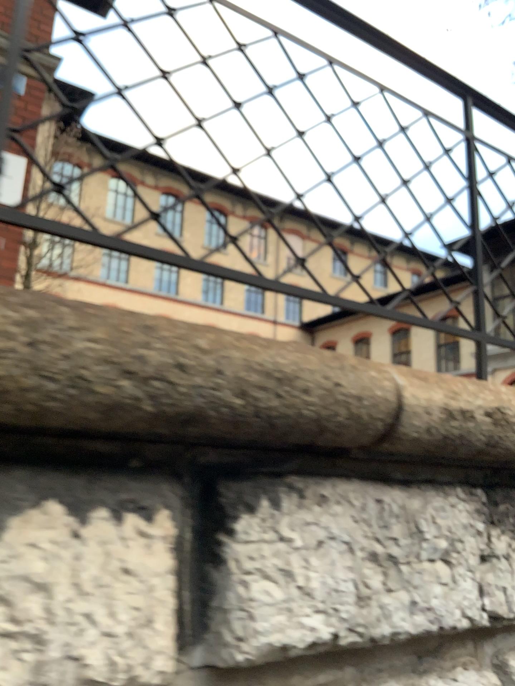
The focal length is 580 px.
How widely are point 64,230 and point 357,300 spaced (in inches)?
28.0

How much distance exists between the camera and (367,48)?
170cm

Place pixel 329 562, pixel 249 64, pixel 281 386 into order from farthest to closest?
pixel 249 64, pixel 329 562, pixel 281 386

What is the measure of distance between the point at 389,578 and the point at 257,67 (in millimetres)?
1206

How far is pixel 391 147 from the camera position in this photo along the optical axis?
164 centimetres

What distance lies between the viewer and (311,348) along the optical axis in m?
1.12

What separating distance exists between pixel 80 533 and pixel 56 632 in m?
0.14

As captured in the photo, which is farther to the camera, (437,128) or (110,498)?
(437,128)

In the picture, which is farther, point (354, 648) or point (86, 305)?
point (354, 648)

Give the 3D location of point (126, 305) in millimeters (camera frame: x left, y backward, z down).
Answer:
(229, -1021, -53)

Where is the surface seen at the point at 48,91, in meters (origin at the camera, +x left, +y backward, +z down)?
(0.40, -1.13, -0.48)

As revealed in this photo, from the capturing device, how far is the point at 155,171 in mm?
1194

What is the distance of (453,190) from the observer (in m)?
1.78

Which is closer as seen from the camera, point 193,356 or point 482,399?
point 193,356

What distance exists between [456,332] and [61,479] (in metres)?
1.16

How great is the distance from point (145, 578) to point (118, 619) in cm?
7

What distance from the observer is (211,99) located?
4.34 ft

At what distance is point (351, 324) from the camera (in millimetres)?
1449

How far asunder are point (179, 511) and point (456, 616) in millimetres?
675

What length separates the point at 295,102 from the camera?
57.5 inches

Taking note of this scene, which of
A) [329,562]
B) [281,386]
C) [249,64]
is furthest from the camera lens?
[249,64]

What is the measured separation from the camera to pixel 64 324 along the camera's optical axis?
83 centimetres

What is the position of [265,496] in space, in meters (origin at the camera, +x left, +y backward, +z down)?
(-0.02, -1.09, 0.30)
